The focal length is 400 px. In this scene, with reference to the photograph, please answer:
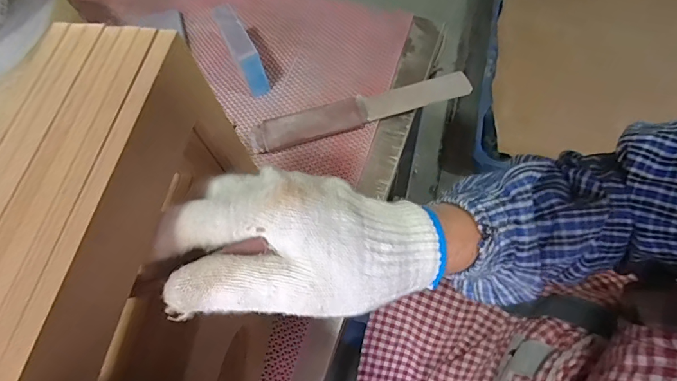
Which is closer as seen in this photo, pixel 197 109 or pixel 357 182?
pixel 197 109

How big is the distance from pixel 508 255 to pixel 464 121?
1.174m

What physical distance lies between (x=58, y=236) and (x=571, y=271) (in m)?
0.278

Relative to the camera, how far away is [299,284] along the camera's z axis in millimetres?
185

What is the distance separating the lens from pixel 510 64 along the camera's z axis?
1612mm

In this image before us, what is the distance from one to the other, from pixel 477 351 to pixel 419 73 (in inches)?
13.74

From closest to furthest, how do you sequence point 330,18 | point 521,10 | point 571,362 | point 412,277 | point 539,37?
point 412,277 → point 571,362 → point 330,18 → point 521,10 → point 539,37

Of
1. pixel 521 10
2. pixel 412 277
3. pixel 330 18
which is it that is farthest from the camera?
pixel 521 10

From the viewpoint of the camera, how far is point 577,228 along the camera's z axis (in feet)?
0.764

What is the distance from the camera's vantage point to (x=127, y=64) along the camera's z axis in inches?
7.19

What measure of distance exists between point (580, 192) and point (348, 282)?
0.164 metres

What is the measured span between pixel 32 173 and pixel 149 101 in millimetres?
53

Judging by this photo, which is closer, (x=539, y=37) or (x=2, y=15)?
(x=2, y=15)

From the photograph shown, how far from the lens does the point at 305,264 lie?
0.612 feet

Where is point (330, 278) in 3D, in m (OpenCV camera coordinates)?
(-0.004, 0.041, 0.187)

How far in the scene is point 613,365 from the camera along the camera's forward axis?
0.245 metres

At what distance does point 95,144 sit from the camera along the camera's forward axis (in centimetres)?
16.7

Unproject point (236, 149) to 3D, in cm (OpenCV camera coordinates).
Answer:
(-6.4, -2.5, 25.1)

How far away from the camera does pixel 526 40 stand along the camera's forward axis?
1499 millimetres

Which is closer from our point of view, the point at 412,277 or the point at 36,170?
the point at 36,170

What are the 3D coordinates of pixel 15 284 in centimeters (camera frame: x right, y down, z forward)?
(-11.3, 3.3, 14.3)

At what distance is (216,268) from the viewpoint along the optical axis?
18.5 cm

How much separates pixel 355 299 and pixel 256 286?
47 mm
